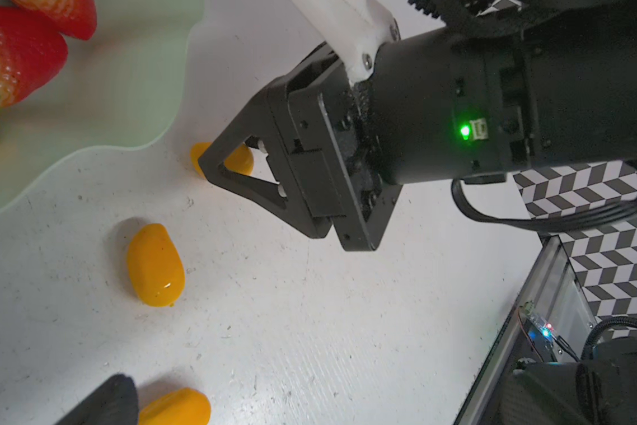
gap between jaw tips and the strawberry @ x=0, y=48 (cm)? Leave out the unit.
16.1
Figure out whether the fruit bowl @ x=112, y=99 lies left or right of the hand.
left
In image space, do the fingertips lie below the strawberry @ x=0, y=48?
yes
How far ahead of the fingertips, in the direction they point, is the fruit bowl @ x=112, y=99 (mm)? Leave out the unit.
99
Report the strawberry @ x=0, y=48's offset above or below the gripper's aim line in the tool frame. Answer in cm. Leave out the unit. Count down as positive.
-6.0
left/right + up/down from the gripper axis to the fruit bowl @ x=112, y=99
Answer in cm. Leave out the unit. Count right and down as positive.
[-8.3, -3.8]
